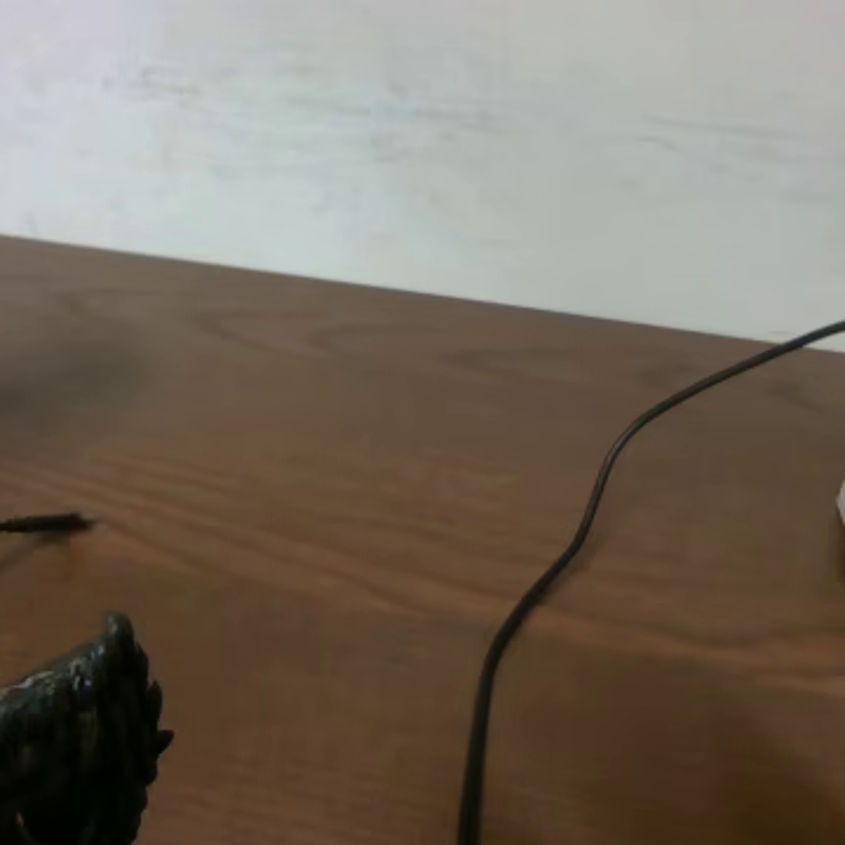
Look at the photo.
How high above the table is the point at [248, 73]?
6.2 inches.
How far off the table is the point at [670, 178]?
4.5 inches.
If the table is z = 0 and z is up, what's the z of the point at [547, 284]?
0.8 inches.
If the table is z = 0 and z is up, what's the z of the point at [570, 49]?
7.6 inches.
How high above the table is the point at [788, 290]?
1.6 inches.
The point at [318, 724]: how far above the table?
0.0 inches.
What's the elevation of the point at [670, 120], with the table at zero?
6.1 inches.
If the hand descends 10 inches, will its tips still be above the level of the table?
No.
